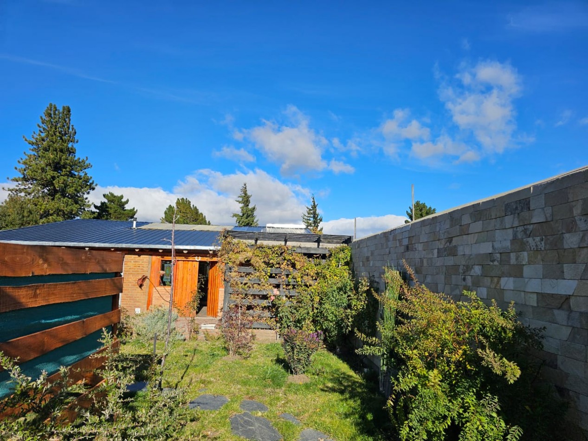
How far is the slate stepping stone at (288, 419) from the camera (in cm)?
439.8
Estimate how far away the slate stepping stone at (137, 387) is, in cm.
495.3
